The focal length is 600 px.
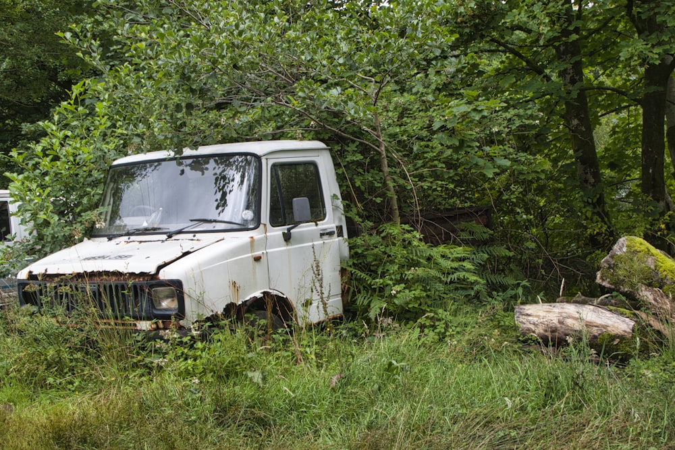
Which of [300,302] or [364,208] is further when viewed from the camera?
[364,208]

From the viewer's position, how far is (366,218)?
7.24 m

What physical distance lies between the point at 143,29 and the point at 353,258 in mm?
3325

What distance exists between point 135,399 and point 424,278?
340cm

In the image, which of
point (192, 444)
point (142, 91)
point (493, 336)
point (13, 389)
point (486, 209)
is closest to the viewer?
point (192, 444)

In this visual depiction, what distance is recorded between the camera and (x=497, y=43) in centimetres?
942

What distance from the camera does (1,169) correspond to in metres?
14.2

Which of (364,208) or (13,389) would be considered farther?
(364,208)

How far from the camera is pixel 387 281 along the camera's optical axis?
6129 millimetres

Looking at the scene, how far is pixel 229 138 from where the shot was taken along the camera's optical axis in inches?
263

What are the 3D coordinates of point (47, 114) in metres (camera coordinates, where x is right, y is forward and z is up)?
(-7.36, 15.18, 2.81)

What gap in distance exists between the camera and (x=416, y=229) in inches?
291

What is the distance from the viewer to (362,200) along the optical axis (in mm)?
7141

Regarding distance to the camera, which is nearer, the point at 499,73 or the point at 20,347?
the point at 20,347

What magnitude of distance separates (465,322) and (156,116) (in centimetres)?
388

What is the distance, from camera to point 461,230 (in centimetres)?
782

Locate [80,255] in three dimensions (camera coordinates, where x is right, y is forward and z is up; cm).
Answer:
(-232, 541, -27)

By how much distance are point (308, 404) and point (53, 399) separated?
6.25ft

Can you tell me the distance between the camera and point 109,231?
5.98 m

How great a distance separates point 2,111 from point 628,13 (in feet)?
45.8

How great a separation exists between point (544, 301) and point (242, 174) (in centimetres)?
426

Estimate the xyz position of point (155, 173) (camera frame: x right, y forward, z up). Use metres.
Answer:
(-1.81, 5.96, 0.51)

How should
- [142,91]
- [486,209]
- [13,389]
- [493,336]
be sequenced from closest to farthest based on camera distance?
[13,389]
[493,336]
[142,91]
[486,209]
